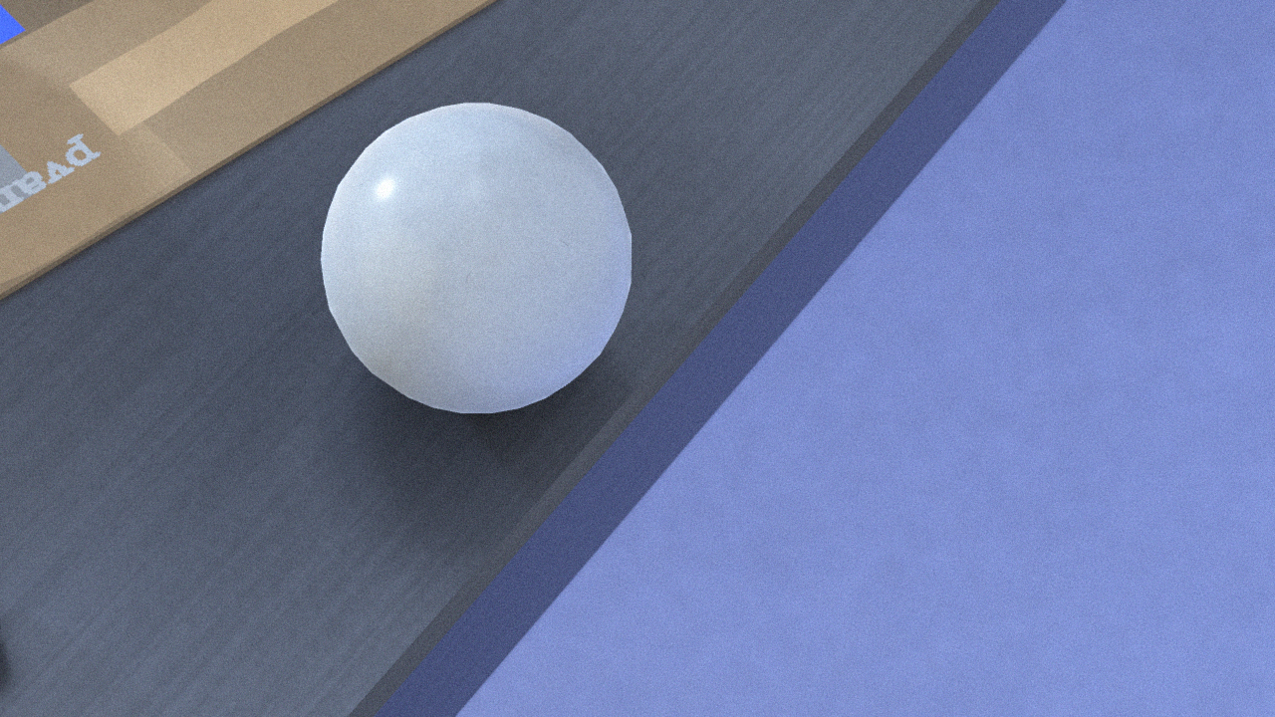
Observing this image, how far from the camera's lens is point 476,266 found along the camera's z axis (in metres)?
0.33

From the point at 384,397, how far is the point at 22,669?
0.208 feet

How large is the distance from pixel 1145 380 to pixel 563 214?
99.4cm

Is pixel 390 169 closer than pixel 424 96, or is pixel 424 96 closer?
pixel 390 169

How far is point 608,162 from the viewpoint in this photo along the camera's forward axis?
385mm

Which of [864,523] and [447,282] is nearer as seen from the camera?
[447,282]

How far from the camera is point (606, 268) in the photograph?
1.100ft

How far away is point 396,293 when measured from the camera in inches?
12.92

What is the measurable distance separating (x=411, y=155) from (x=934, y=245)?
1.02m

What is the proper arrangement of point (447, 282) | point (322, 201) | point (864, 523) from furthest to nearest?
point (864, 523) → point (322, 201) → point (447, 282)

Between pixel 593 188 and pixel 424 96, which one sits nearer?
pixel 593 188

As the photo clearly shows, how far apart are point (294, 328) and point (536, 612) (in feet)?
0.18

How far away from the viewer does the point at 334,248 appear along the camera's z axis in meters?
0.34

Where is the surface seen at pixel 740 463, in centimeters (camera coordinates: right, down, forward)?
(5.1, 5.2, 125.1)

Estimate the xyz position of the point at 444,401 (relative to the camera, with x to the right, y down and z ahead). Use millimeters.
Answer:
(-26, 6, 340)

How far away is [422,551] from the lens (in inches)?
13.54

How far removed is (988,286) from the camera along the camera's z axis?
1320mm

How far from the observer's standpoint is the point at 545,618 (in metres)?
1.20

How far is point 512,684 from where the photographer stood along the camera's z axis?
1.18m

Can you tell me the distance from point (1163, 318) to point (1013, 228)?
94 mm

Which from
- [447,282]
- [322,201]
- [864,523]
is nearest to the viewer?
[447,282]

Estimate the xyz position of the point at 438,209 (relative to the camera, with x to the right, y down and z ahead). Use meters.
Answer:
(-0.026, -0.019, 0.326)
